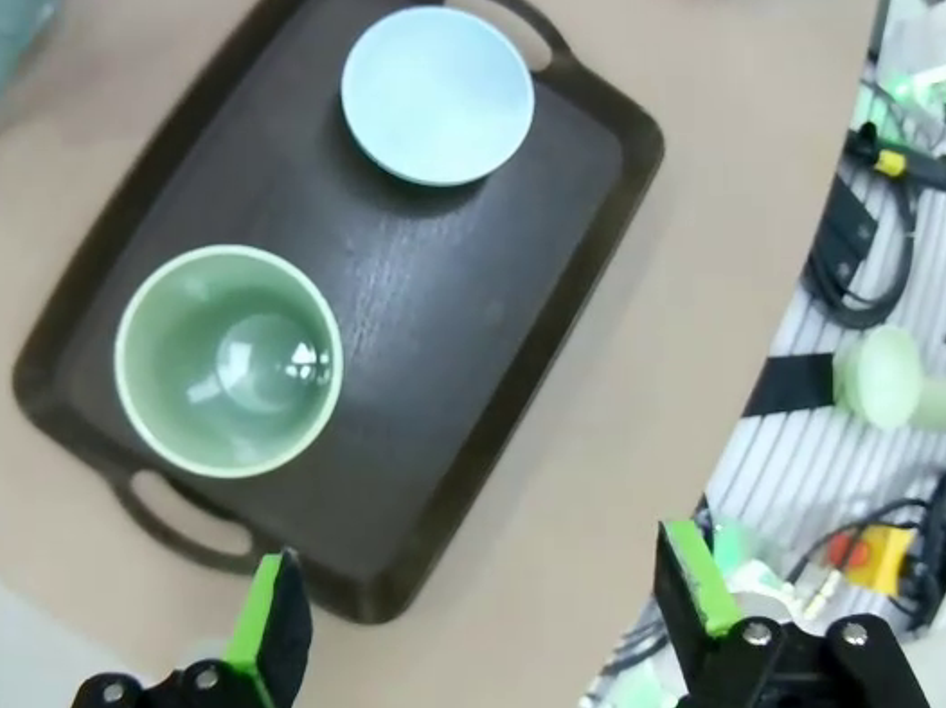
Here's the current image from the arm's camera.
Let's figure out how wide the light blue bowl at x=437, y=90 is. 11.4 centimeters
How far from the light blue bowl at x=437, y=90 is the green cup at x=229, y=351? 20.1 centimeters
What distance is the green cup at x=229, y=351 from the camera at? 38.7 centimeters
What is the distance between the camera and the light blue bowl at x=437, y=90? 36.9 centimeters
